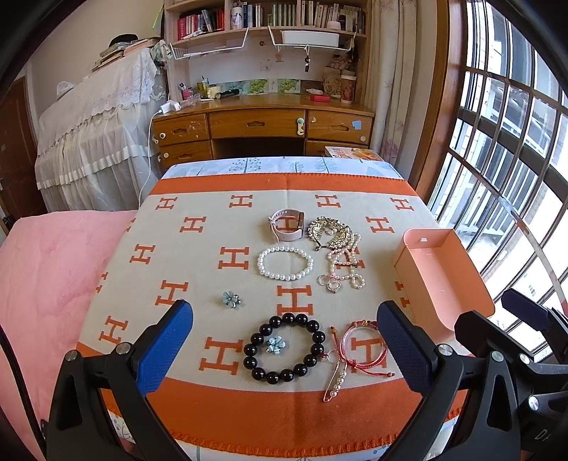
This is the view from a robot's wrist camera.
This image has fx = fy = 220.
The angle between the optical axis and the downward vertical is 47°.
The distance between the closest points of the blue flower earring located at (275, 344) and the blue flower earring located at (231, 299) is 0.066 m.
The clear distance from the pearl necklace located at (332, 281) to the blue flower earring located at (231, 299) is 0.109 m.
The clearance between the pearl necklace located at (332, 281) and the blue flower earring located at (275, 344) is 0.096 m.
